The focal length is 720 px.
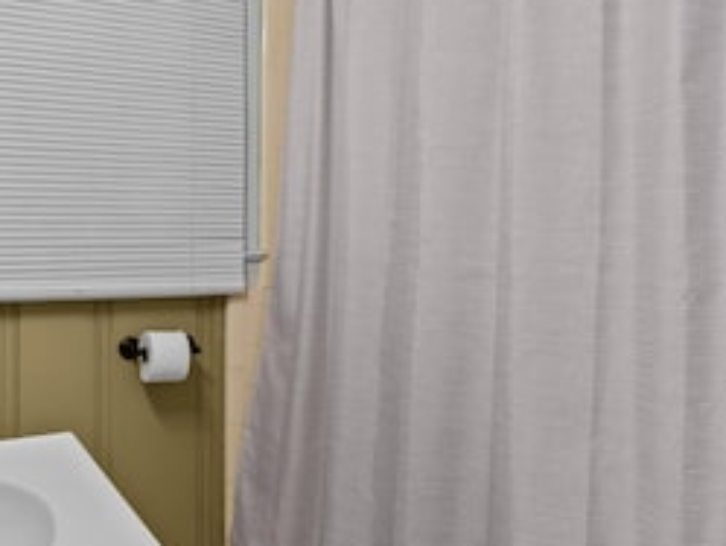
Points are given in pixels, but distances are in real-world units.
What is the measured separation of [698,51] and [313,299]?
0.95 meters

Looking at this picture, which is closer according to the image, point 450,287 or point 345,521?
point 450,287

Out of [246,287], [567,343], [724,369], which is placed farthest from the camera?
[246,287]

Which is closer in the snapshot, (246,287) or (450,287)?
(450,287)

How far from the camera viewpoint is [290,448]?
1663 millimetres

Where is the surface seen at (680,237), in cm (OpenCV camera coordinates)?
(36, -5, 90)

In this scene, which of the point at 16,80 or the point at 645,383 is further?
the point at 16,80

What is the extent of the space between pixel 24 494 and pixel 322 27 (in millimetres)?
1115

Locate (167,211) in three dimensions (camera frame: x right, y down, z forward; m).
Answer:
(-0.46, -0.15, 1.65)

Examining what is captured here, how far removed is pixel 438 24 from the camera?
1.25 m

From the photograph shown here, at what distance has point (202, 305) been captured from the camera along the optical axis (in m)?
1.77

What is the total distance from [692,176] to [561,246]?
211mm

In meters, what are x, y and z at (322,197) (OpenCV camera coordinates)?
(-0.10, -0.17, 1.61)

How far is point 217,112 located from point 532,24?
0.88 metres

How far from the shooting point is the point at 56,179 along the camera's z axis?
4.94 feet

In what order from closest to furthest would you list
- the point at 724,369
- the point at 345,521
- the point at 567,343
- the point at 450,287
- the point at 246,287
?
the point at 724,369 → the point at 567,343 → the point at 450,287 → the point at 345,521 → the point at 246,287

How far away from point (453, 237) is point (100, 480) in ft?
2.32

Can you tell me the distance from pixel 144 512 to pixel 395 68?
118cm

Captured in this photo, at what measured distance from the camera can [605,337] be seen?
100 centimetres

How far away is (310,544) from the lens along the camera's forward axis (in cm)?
167

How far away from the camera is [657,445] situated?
37.2 inches

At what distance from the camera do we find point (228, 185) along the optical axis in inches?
68.3

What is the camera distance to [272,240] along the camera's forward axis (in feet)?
5.96
